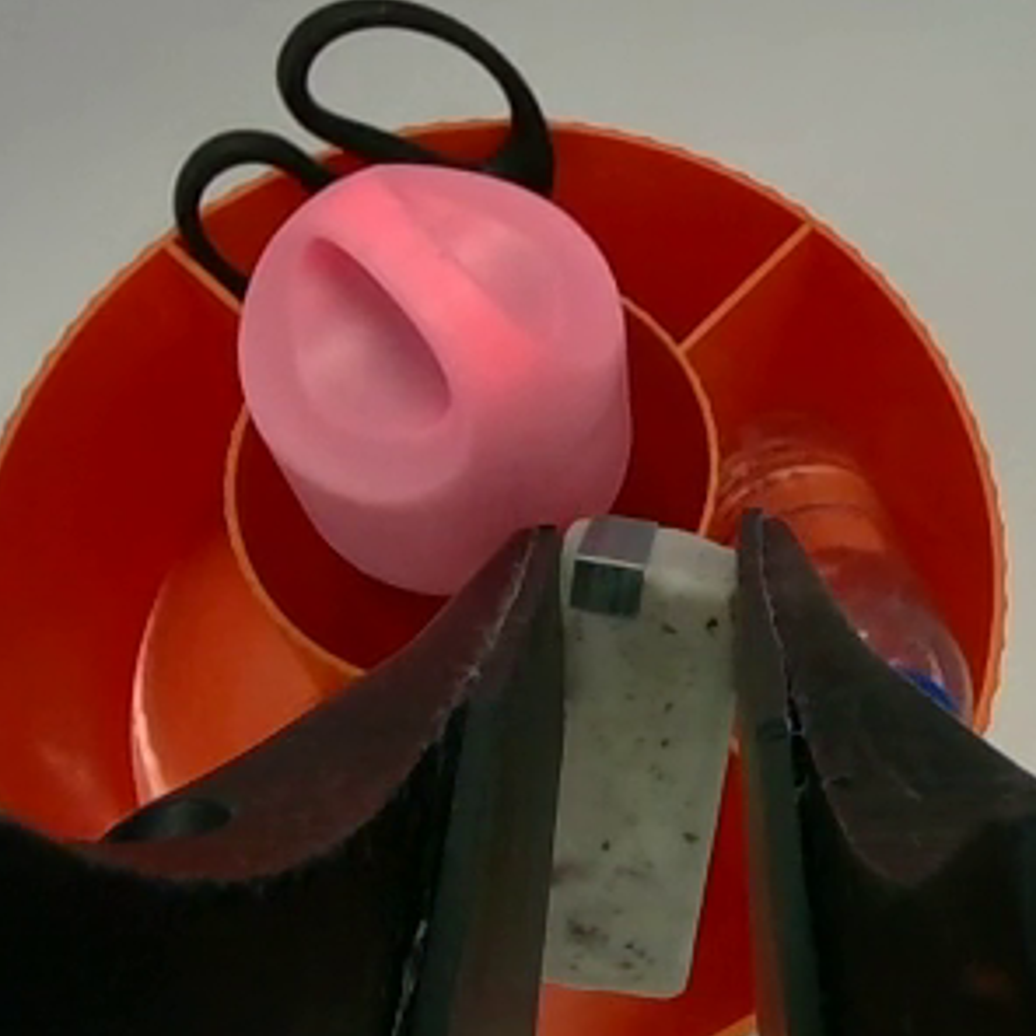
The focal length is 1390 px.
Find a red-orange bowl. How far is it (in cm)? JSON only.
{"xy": [29, 554], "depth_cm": 20.4}
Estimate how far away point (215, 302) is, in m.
0.220
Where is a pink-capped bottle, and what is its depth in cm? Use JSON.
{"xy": [439, 379], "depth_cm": 13.8}
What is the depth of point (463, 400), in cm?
13.7
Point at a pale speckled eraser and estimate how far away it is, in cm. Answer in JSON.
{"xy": [635, 817], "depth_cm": 14.9}
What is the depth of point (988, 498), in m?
0.204
